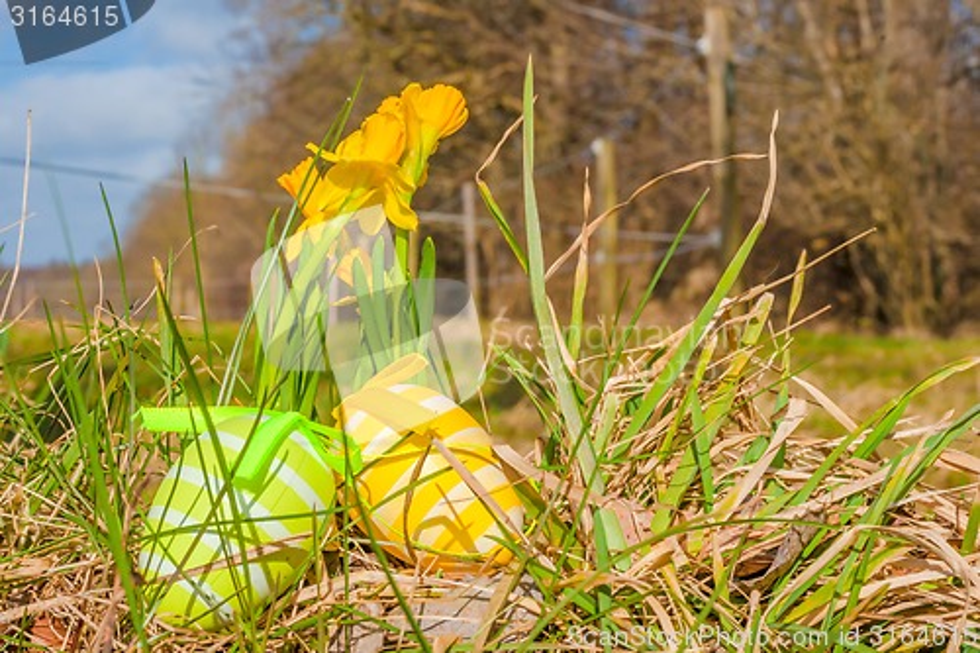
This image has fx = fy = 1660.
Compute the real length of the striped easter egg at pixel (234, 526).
6.1 cm.
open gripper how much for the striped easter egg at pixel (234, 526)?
4.3 cm.
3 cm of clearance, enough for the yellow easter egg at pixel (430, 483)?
No.
